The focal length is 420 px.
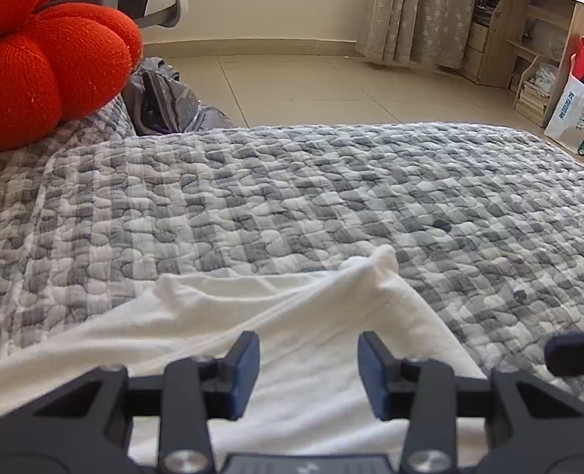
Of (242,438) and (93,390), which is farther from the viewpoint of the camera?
(242,438)

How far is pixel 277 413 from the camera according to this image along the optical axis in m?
0.179

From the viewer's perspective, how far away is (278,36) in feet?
7.083

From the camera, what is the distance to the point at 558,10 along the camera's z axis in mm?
1701

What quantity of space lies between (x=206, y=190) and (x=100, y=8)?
372mm

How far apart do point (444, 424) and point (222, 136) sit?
1.298 feet

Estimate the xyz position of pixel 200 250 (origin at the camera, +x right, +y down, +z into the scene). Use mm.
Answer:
(-64, 10, 287)

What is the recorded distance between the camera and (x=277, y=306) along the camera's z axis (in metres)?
0.229

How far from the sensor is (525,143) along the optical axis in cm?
49.7

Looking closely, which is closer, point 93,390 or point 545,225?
point 93,390

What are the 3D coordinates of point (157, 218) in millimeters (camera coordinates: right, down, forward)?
(-104, -15, 311)

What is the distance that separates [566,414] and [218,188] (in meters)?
0.317

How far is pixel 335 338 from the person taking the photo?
21.3 centimetres

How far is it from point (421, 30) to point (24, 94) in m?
2.256

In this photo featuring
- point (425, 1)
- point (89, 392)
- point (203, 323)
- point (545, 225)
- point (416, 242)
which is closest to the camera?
point (89, 392)

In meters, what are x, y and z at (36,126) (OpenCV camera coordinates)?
(-0.279, -0.120, 0.380)

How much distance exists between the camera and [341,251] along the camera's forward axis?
28.9 centimetres

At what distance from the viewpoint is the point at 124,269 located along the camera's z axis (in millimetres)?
260

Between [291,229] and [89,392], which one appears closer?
[89,392]

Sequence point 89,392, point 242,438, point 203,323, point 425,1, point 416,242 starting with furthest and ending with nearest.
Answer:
point 425,1, point 416,242, point 203,323, point 242,438, point 89,392

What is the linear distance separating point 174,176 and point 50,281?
14.9cm

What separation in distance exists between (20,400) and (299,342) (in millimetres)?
150

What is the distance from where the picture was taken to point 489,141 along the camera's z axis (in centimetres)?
48.1
